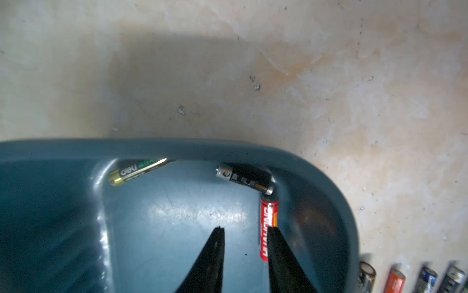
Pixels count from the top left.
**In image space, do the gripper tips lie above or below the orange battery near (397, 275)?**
above

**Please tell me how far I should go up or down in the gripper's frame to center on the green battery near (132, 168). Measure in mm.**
up: 27 mm

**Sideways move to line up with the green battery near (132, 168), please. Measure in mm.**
left: 74 mm

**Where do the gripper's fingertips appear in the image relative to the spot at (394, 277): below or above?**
above

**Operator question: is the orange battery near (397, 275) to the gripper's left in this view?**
no

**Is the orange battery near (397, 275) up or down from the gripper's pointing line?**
down

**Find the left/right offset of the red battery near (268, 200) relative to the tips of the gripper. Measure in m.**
right: 0.018 m

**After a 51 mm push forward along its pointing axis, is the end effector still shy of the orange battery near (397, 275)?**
no

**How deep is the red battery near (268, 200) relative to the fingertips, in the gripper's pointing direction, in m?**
0.030 m

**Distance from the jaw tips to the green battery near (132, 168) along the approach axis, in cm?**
2.6 cm

